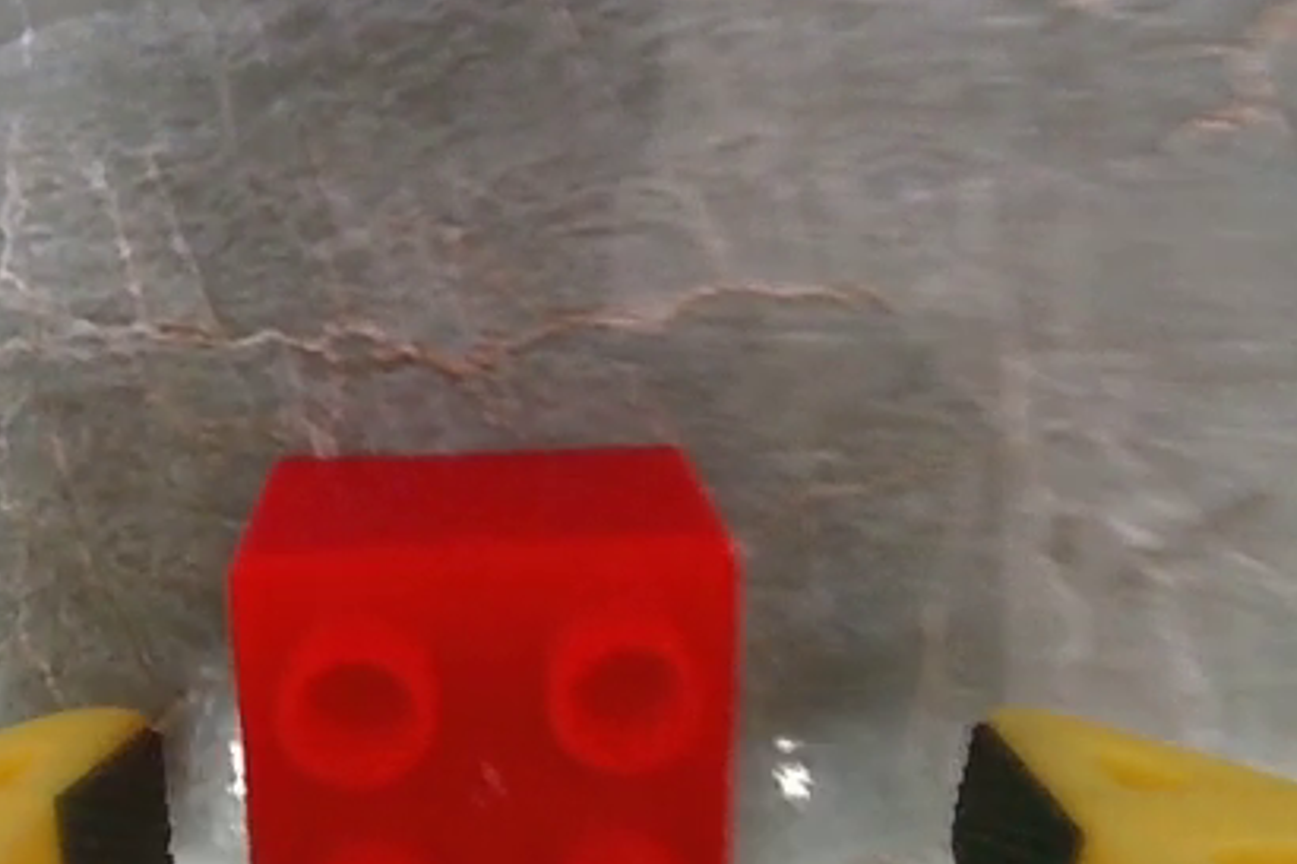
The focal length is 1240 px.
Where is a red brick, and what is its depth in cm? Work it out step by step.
Position in the image: (479, 738)
Endpoints: (244, 763), (734, 745)
Size in the image = sqrt((734 - 244)^2 + (763 - 745)^2) = 490 px
Real size: about 3.1 cm
Distance = focal length * real size / size in the image = 1240 * 3.1 / 490 = 7.8 cm
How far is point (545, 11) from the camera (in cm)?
8.8
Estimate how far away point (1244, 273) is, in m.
0.096
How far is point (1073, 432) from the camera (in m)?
0.098
